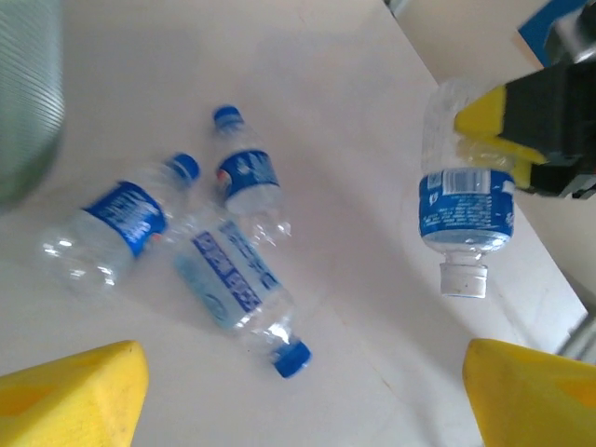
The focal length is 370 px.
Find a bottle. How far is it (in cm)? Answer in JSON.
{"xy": [89, 251], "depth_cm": 25.6}
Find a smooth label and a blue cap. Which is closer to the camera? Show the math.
Smooth label: at (127, 209), depth ≈ 27.7 cm
Blue cap: at (294, 356), depth ≈ 30.8 cm
Depths: 27.7 < 30.8
Closer: smooth label
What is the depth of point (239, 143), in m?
0.359
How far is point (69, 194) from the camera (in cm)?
31.8
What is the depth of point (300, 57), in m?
0.537
